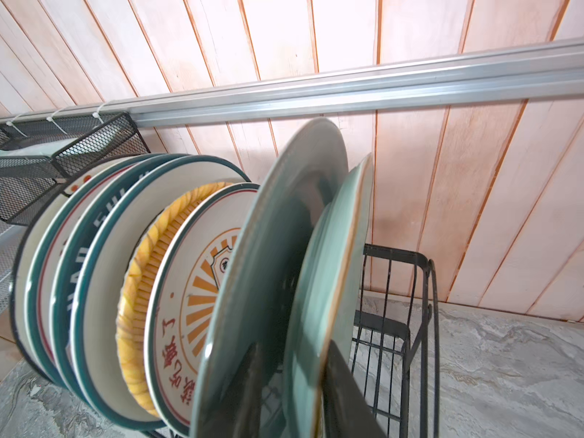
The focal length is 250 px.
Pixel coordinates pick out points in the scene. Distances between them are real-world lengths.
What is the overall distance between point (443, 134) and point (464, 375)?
1.106ft

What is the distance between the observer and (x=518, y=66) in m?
0.20

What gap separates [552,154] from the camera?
0.27m

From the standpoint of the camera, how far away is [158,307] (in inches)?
5.46

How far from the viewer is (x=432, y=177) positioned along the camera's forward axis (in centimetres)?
32.3

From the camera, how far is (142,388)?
145 millimetres

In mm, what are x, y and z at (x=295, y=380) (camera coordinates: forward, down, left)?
(78, 48, -1)

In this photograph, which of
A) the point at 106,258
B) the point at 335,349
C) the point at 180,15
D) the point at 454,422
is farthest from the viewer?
the point at 454,422

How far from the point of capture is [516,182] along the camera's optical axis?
296 mm

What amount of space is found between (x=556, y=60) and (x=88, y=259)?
0.34 meters

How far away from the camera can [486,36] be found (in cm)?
21.8

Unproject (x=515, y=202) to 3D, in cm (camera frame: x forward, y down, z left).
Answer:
(31.2, -2.0, -28.3)

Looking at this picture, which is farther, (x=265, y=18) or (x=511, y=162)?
(x=511, y=162)

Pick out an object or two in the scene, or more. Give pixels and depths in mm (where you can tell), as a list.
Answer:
- woven yellow plate [143,284]: 150 mm
- large grey-blue plate [291,212]
- orange sunburst plate [192,296]: 170 mm
- pale green plate [336,265]

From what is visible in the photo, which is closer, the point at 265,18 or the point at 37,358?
the point at 37,358

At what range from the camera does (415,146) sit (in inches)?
11.93

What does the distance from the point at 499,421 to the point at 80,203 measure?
0.52 m

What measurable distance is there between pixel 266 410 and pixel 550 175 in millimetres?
381
